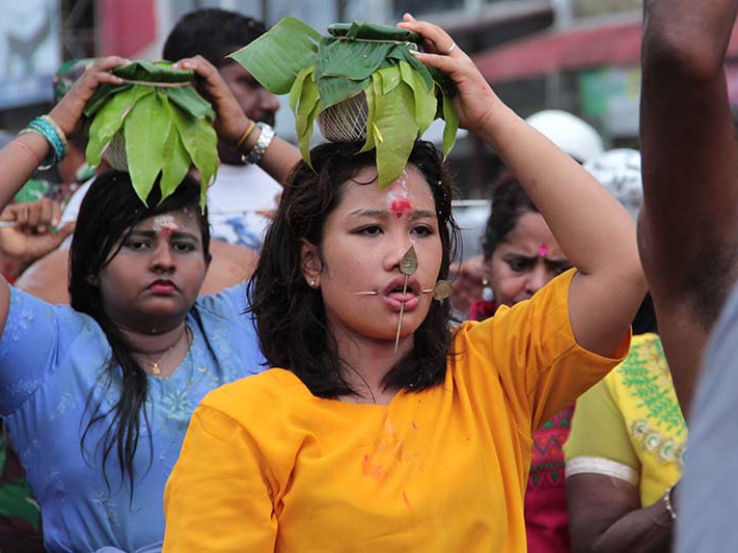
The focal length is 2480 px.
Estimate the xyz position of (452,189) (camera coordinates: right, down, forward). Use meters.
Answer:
(0.18, -0.19, 5.44)

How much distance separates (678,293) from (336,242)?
167 centimetres

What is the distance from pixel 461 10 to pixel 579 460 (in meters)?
27.4

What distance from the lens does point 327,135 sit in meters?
5.35

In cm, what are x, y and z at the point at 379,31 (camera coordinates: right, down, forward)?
(2, -51, 520)

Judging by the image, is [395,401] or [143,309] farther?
[143,309]

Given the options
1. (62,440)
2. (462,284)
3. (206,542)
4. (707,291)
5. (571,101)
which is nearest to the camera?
(707,291)

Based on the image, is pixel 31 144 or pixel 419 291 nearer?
pixel 419 291

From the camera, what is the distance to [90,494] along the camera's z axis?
6.12 m

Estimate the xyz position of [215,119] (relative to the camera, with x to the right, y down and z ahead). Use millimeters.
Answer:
(-439, -448, 7091)

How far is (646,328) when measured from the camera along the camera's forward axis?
8.19 meters

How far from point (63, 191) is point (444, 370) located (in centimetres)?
497

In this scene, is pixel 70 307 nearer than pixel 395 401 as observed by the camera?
No

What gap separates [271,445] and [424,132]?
2.98 ft

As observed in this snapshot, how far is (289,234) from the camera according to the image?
532 cm

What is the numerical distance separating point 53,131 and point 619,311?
7.19 feet

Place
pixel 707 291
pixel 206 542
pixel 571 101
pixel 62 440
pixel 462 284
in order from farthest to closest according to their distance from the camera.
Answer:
1. pixel 571 101
2. pixel 462 284
3. pixel 62 440
4. pixel 206 542
5. pixel 707 291

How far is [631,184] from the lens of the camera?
9.54m

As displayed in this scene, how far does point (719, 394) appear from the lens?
1.95m

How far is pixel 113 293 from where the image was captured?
664cm

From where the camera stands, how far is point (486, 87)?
17.3 feet

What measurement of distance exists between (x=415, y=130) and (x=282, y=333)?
537 mm

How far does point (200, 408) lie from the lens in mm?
4697
